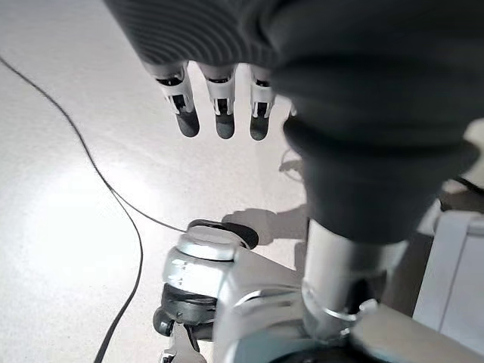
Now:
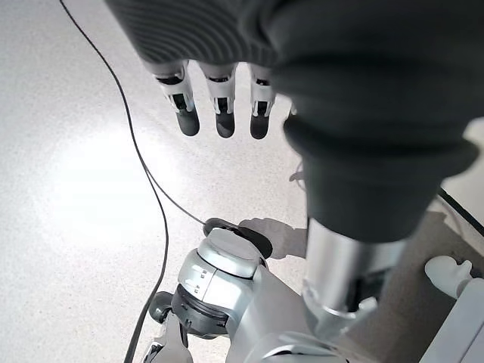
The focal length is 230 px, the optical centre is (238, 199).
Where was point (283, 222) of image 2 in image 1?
[263, 209]
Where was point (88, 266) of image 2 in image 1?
[80, 303]
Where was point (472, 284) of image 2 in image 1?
[444, 218]
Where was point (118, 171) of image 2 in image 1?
[86, 200]
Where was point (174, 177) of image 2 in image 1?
[145, 192]
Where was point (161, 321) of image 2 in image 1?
[168, 334]
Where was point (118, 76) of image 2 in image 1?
[64, 107]
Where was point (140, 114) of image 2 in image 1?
[95, 138]
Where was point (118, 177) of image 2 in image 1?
[88, 206]
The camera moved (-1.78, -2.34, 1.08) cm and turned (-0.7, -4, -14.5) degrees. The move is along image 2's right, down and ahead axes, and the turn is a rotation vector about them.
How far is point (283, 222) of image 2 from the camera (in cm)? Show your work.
In image 1: (263, 209)
Lens distortion: small
Without the rotation = (263, 209) rotated by (0.7, 4, 14.5) degrees = (276, 214)
Shift in y = 214 - 222 = -8 px, too small to triangulate
Estimated depth ≈ 66.0 cm
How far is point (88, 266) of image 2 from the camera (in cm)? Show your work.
In image 1: (80, 303)
Lens distortion: small
Without the rotation = (80, 303) rotated by (0.7, 4, 14.5) degrees = (84, 256)
Shift in y = 256 - 266 = -10 px
Pixels from centre = 256 - 199 = 57 px
Depth = (focal length * move down - pixels from centre * move ahead) / shift = (230 * (-2.34) - 57 * 1.08) / (-10) = (-538.2 - 61.56) / (-10) = -599.76 / (-10) = 60.0 cm
